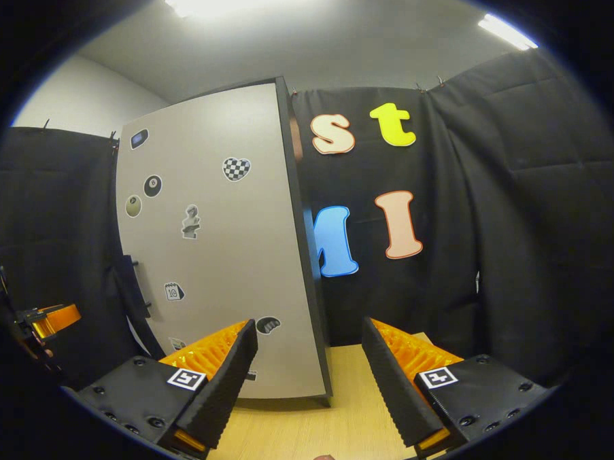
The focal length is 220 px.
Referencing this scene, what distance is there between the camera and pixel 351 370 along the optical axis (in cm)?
56.9

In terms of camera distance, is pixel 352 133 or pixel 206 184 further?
pixel 352 133

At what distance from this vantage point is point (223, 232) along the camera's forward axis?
316 mm

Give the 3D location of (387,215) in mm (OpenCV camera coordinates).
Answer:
(313, -67, 801)

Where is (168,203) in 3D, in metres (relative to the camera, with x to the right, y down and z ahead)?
(-0.231, -0.051, 0.305)

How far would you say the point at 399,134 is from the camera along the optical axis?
826 mm

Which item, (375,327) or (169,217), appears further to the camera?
(169,217)

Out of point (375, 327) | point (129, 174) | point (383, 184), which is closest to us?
point (375, 327)

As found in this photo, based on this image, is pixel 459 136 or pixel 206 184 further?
pixel 459 136

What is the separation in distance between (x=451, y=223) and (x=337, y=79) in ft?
3.193

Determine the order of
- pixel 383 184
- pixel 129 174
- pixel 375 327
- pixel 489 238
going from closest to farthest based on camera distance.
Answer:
pixel 375 327 → pixel 129 174 → pixel 489 238 → pixel 383 184

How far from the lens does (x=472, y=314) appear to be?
635mm

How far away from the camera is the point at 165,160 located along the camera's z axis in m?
0.300

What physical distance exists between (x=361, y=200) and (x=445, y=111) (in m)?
0.676

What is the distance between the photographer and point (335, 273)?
0.761m

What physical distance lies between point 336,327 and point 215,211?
0.697 metres

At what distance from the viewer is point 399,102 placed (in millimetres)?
833

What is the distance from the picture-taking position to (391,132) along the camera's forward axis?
824mm

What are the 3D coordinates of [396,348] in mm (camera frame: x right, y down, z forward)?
(51, 76, 98)

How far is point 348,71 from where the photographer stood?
0.854 meters

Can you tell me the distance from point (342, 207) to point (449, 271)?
0.539m

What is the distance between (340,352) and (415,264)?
1.624 ft

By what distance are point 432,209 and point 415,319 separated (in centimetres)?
55.3
